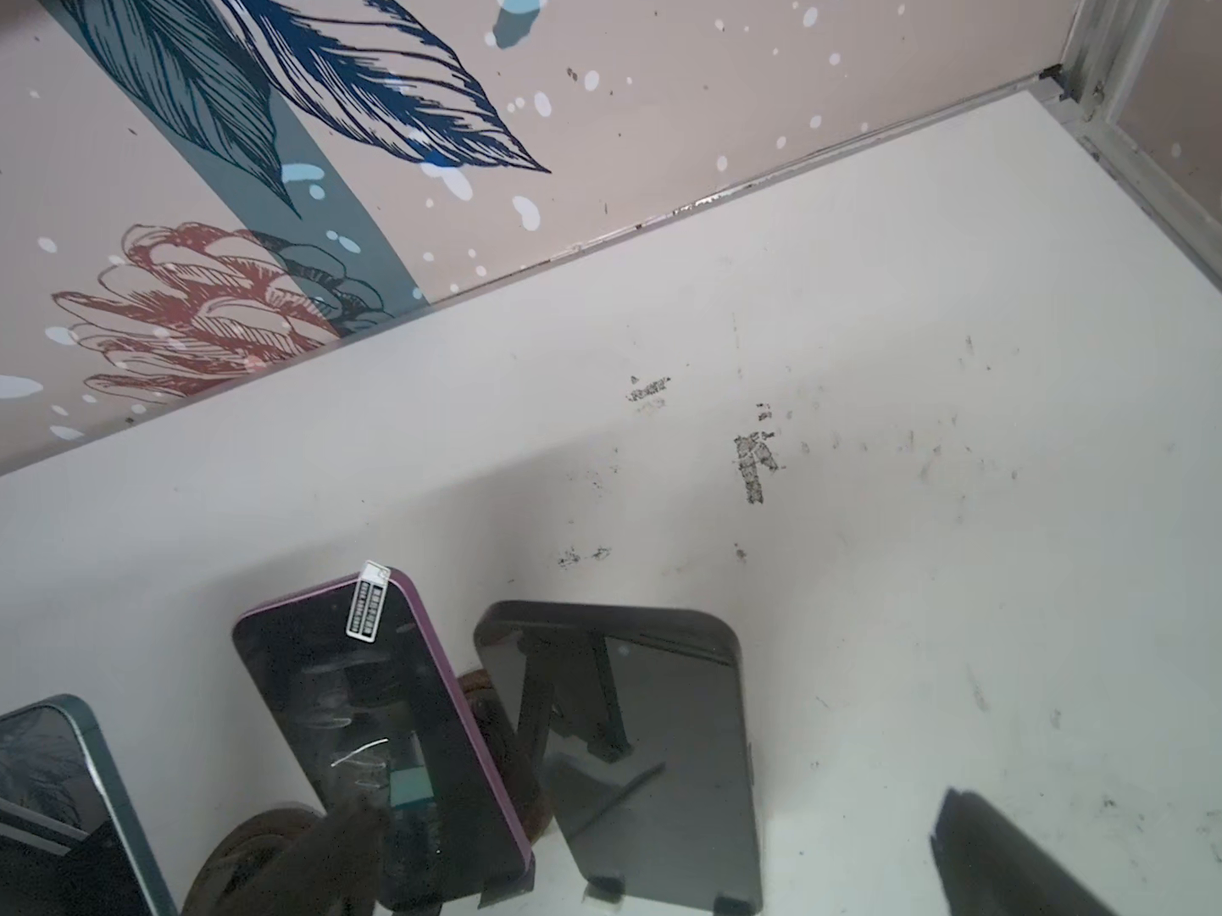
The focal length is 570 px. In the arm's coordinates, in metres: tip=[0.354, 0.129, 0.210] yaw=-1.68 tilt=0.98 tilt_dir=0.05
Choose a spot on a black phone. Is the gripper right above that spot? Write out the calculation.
Black phone: pixel (638, 744)
Where the gripper would land: (726, 821)
Gap right in the picture ≈ -0.021 m
Gap up in the picture ≈ 0.019 m
Picture right, in the arm's axes = (cos(yaw), sin(yaw)) = (cos(-1.68), sin(-1.68)) = (-0.109, -0.994)
Picture up, in the arm's axes = (-sin(yaw), cos(yaw)) = (0.994, -0.109)
Move = gap right × picture right + gap up × picture up = -0.021 × (-0.109, -0.994) + 0.019 × (0.994, -0.109) = (0.021, 0.019) m
New position = tip + move = (0.354, 0.129) + (0.021, 0.019) = (0.375, 0.148) m
Length of the move = √(0.021² + 0.019²) = 0.028 m
Lined up (within 0.02 m)? 0.028 ≥ 0.02, so no
